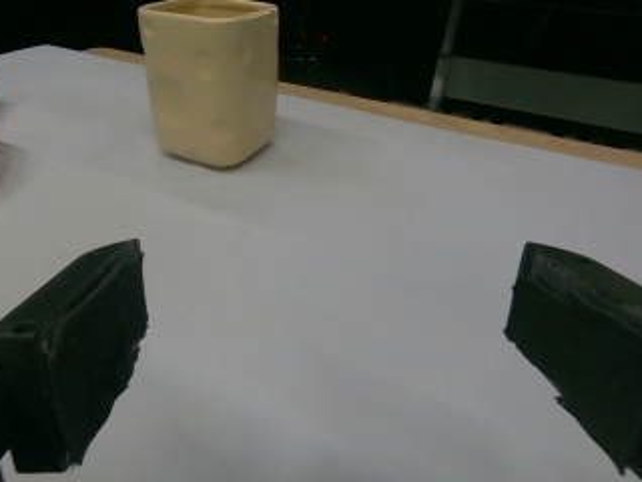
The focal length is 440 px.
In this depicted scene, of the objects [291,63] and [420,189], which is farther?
[291,63]

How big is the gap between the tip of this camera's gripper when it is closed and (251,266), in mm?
145

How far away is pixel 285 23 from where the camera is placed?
1682mm

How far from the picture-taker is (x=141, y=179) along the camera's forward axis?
320 millimetres

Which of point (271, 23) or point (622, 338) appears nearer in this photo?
point (622, 338)

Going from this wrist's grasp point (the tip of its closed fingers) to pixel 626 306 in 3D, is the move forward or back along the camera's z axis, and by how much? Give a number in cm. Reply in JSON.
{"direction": "back", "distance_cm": 4.3}

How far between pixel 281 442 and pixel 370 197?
196 mm

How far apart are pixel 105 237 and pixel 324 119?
258 mm

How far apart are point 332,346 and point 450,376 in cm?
5.5

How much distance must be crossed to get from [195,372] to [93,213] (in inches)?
6.02

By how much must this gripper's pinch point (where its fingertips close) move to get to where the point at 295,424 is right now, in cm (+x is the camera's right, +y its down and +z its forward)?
(-0.9, 6.8, 6.4)

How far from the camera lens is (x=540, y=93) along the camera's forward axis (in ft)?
5.237

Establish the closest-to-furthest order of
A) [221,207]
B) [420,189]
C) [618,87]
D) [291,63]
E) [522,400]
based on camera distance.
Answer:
[522,400] < [221,207] < [420,189] < [618,87] < [291,63]

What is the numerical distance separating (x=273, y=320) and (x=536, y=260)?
5.96 inches

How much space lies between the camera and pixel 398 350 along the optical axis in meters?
0.212

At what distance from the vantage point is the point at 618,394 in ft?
0.232

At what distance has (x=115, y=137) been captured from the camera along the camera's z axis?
376 mm

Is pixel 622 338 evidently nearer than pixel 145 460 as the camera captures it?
Yes

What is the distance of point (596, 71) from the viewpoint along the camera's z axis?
4.929 ft

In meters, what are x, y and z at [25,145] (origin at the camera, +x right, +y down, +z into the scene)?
(-0.255, -0.082, 0.352)

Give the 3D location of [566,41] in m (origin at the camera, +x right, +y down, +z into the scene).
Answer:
(0.798, -0.654, 1.494)

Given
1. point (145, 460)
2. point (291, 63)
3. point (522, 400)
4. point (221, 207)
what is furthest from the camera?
point (291, 63)

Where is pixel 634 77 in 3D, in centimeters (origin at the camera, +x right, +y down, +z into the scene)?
(99.1, -52.0, 147.1)

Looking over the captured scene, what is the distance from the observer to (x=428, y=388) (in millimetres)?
196

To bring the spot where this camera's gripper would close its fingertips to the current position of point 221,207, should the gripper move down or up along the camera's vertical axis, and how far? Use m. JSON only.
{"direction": "up", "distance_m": 0.029}

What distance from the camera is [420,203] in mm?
322

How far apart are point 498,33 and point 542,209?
4.823 ft
